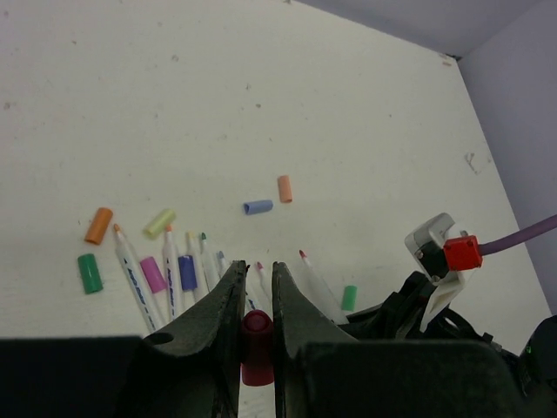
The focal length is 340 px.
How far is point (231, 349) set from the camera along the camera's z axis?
8.8 cm

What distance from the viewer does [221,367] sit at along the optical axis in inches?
2.78

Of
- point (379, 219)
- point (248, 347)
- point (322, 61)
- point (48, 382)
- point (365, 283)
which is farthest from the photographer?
point (322, 61)

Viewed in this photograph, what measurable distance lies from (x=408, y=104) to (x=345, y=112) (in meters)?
0.166

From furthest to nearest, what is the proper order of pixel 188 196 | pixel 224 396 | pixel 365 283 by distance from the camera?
pixel 365 283, pixel 188 196, pixel 224 396

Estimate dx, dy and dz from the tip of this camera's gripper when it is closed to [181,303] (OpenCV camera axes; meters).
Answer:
(-0.081, 0.055, 0.146)

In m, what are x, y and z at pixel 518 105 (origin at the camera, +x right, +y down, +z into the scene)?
(0.486, -0.219, 0.695)

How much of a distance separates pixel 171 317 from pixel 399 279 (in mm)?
293

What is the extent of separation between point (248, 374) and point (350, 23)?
0.619 metres

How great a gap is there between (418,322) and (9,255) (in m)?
0.307

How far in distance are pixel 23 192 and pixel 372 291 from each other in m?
0.367

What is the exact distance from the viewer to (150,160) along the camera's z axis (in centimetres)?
32.9

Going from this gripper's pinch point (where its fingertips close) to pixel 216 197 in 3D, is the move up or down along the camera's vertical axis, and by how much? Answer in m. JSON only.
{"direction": "up", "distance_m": 0.039}

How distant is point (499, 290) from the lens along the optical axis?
0.552m

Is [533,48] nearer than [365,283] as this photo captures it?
No

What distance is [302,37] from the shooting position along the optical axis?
508 millimetres

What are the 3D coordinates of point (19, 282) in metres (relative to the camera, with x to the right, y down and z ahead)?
(-0.196, 0.053, 0.249)

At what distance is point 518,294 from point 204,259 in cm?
55.0

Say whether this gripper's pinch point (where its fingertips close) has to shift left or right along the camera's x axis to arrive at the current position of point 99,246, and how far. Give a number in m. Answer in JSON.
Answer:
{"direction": "left", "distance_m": 0.147}

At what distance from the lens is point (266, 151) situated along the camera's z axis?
0.404 meters

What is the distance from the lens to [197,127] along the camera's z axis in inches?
14.47

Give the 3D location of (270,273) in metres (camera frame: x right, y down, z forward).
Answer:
(-0.014, 0.065, 0.353)

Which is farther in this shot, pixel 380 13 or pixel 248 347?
pixel 380 13

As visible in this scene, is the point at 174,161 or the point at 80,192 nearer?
the point at 80,192

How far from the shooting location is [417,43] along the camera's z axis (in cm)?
70.6

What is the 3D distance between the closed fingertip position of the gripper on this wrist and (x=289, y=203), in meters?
0.250

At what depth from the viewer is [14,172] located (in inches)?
10.60
